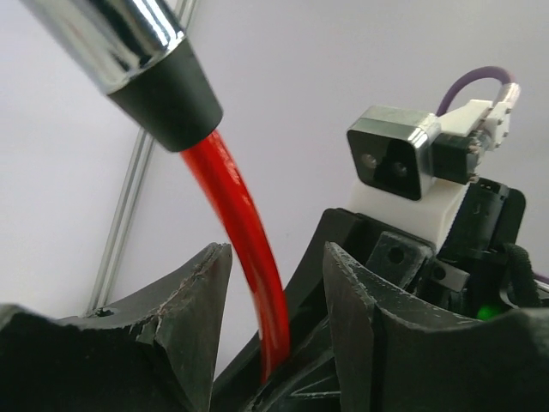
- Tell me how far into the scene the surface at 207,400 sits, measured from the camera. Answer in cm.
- It's 11.0 cm away.
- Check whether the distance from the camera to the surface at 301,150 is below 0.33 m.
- No.
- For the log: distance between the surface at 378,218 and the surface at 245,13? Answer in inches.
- Roughly 25.6 in in a straight line.
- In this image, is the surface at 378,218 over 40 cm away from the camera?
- No.
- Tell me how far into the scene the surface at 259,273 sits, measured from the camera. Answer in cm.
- Looks like 12.0 cm.
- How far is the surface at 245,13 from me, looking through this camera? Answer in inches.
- Around 26.7 in.
